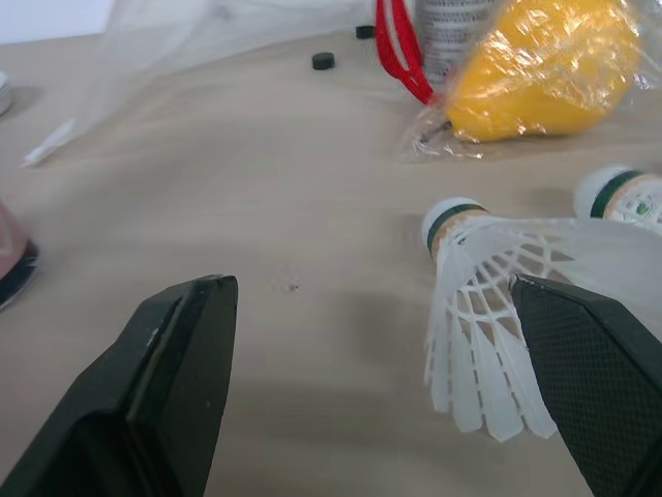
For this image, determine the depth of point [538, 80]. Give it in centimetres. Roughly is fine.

21

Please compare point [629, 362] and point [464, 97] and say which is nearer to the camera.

point [629, 362]

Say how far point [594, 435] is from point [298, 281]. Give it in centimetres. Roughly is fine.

12

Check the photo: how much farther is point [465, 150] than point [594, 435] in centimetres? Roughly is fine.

15

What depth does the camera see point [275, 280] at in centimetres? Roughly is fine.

18

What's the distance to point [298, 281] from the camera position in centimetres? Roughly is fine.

18

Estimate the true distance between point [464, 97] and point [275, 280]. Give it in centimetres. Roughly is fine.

14

